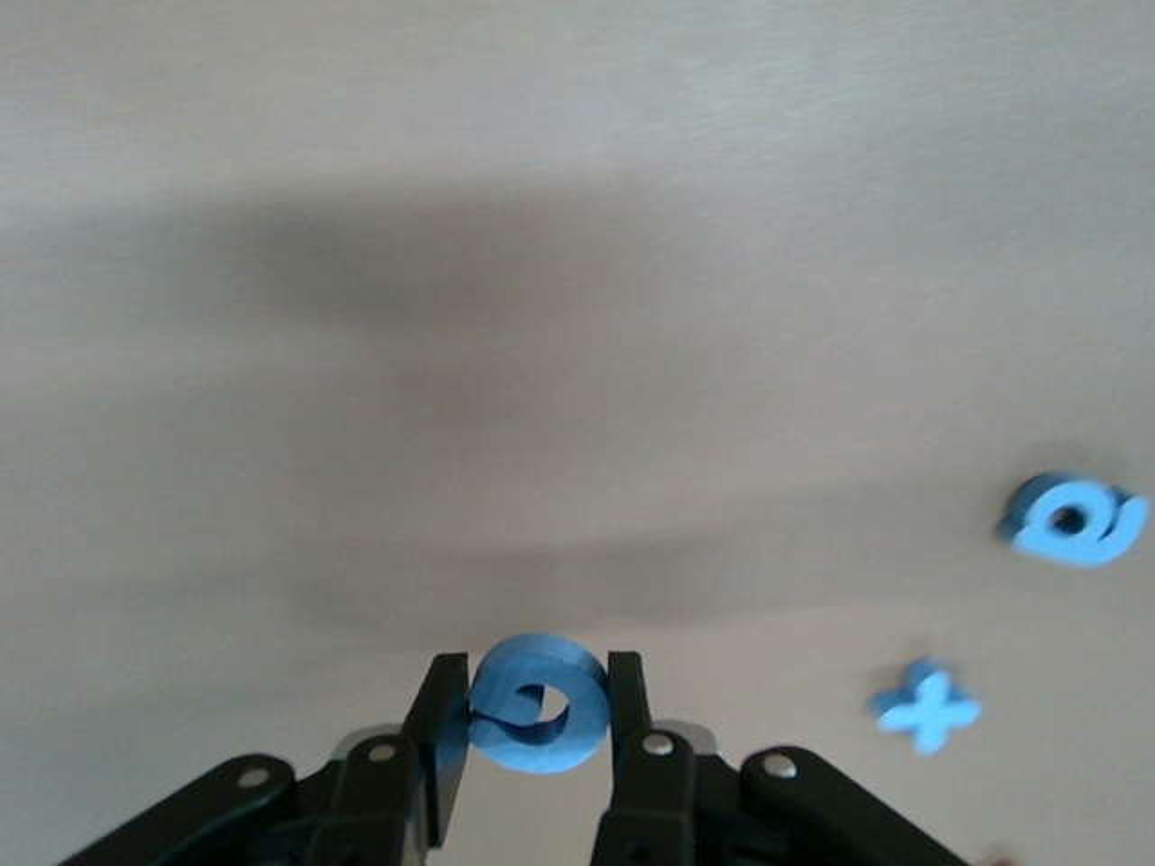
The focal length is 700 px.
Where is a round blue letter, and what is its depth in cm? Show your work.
Pixel: (533, 706)
Edges: (538, 634), (538, 773)
Span in pixels = 773 - 634 = 139 px
Real span ≈ 3.1 cm
Depth = focal length * real span / span in pixels = 700 * 3.1 / 139 = 15.6 cm
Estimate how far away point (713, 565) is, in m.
0.201
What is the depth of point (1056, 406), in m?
0.186
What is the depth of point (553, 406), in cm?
18.4
